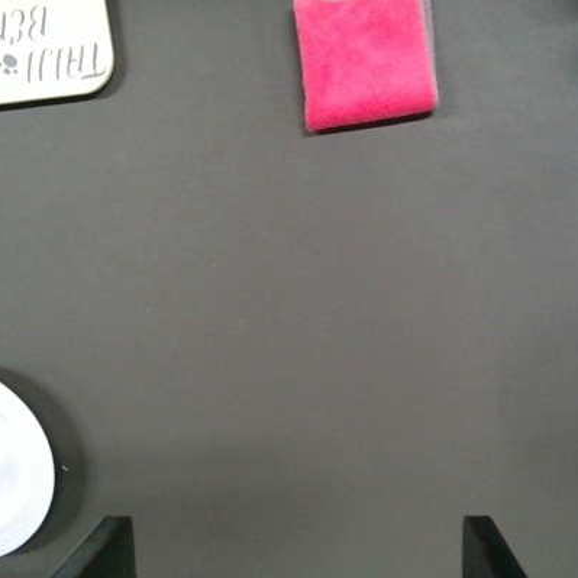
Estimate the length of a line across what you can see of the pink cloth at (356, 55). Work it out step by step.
Real span ≈ 11.6 cm
Edges: (301, 60), (431, 49)
Span in pixels = √((431 - 301)² + (60 - 49)²) = 130 px
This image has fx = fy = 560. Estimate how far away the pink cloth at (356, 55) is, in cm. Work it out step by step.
Depth = focal length × real span / span in pixels = 560 × 11.6 / 130 = 50.0 cm
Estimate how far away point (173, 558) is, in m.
0.620
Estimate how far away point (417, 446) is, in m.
0.577
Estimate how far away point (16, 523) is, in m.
0.596
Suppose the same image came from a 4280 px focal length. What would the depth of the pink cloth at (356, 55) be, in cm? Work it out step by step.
Depth = focal length × real span / span in pixels = 4280 × 11.6 / 130 = 381.9 cm
